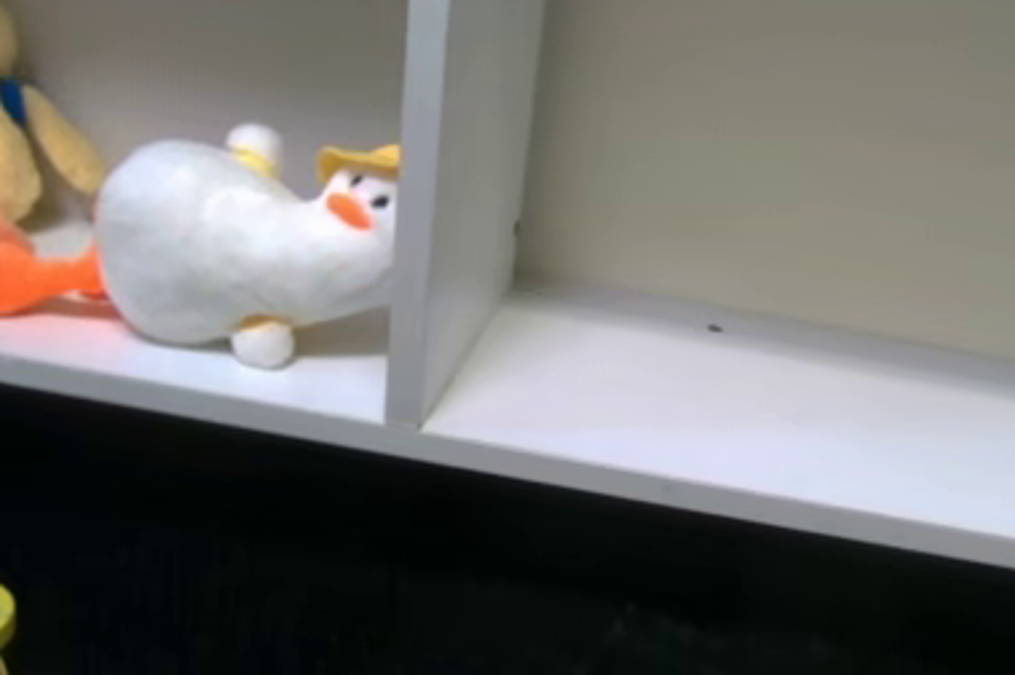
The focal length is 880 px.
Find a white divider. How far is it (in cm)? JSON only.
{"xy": [475, 17], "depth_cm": 28.5}
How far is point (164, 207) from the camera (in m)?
0.310
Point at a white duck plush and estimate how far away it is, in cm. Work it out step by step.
Pixel: (237, 263)
Endpoints: (163, 339), (190, 143)
Apparent span = sqrt((190 - 163)**2 + (339 - 143)**2) = 198 px
Real span ~ 7.4 cm
Depth = focal length * real span / apparent span = 880 * 7.4 / 198 = 32.9 cm
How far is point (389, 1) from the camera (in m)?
0.408
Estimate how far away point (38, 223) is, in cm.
42.0
